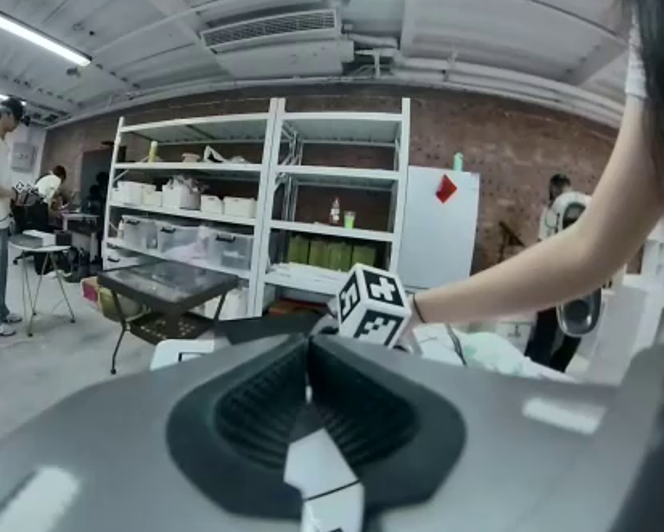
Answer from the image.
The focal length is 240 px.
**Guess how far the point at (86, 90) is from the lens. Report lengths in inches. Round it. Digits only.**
85

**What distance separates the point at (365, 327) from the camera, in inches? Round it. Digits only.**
11

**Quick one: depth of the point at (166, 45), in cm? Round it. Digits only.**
164

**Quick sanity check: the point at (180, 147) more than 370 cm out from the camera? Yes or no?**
no

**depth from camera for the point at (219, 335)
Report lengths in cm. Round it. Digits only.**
43

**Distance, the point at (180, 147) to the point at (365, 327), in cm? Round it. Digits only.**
325

